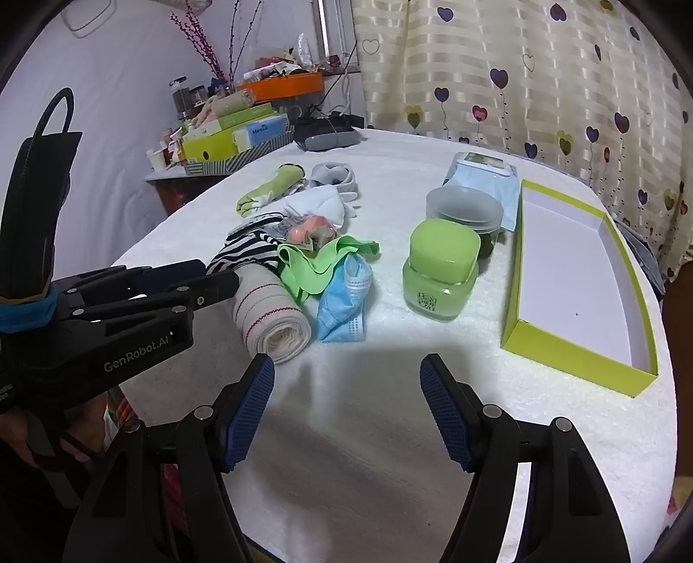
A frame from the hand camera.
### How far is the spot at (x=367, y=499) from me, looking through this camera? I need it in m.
0.112 m.

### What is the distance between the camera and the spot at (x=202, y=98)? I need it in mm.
876 mm.

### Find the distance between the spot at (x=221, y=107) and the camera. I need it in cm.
60.6 cm.

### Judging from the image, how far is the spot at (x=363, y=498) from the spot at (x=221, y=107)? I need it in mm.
917 mm.

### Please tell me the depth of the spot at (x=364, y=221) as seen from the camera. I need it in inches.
11.7 in.

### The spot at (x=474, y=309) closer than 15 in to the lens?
Yep.

